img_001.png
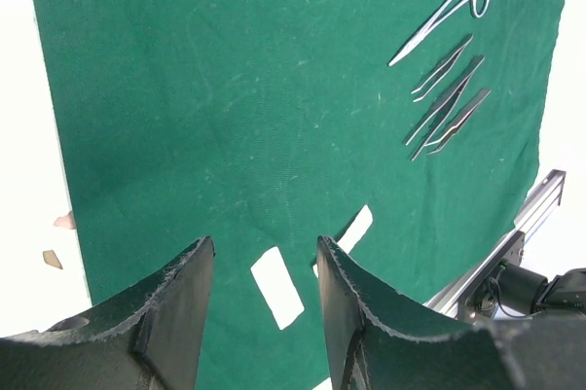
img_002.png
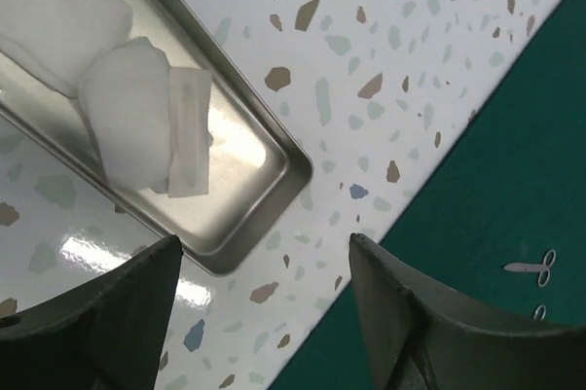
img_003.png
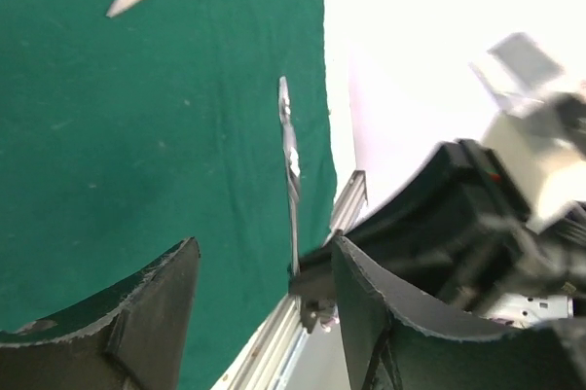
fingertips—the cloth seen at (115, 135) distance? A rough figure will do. Around 16 cm.
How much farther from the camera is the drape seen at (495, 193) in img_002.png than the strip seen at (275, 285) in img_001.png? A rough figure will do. 13 cm.
